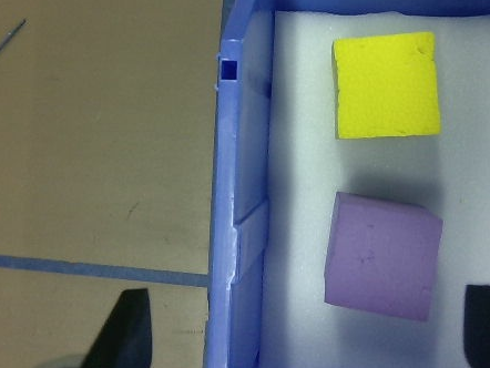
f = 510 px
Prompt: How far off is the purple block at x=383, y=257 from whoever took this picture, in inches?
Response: 11.5 inches

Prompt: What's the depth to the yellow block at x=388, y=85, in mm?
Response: 294 millimetres

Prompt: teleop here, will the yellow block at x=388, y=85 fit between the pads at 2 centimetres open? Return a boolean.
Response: false

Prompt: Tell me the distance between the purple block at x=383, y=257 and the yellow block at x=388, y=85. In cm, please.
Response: 9.8 centimetres

